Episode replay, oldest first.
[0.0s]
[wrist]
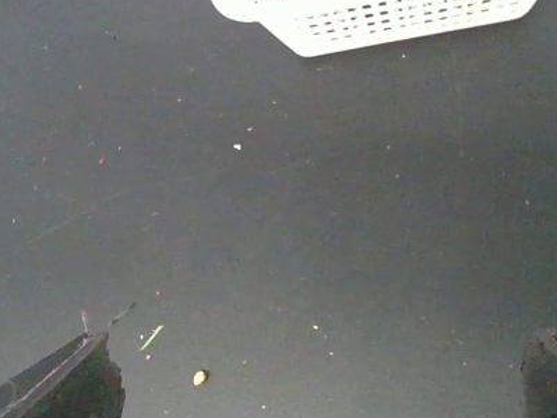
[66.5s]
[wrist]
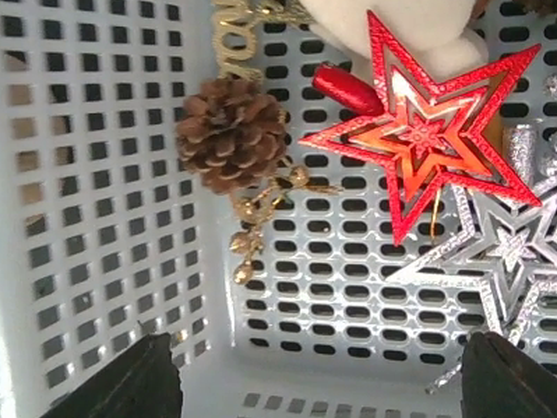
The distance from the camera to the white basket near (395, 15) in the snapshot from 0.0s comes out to 38.4cm.
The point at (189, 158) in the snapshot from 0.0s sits 45.8cm from the camera.
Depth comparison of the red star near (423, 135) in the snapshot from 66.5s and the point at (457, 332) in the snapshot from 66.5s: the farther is the point at (457, 332) in the snapshot from 66.5s.
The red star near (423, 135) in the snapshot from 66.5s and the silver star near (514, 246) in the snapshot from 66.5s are 5.6cm apart.
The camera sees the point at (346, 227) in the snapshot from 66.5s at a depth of 23.6cm.
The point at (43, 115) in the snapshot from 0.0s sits 52.6cm from the camera.
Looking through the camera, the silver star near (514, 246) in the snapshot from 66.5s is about 20.5cm away.
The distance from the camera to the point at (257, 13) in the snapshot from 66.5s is 22.3cm.
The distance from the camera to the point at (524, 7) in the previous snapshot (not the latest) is 38.9cm.
